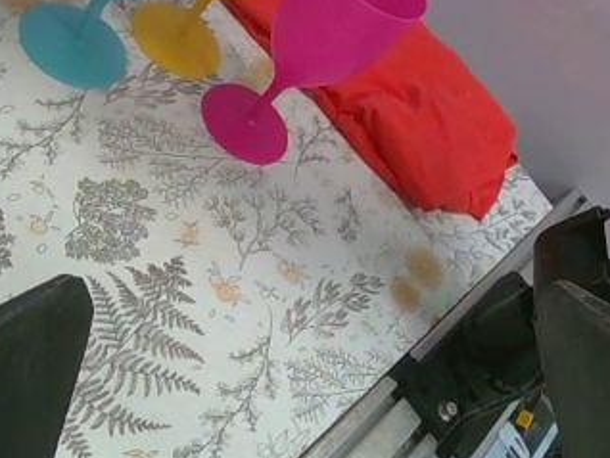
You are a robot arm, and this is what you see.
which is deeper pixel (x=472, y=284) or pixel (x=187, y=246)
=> pixel (x=472, y=284)
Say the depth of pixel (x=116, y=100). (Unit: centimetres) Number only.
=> 51.2
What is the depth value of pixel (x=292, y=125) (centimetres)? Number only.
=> 60.5
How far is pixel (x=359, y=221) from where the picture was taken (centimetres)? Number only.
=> 59.2
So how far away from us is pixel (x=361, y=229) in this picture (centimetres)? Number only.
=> 59.0
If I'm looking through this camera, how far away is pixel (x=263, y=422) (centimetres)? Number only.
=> 45.2
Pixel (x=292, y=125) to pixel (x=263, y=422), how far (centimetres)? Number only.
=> 25.3
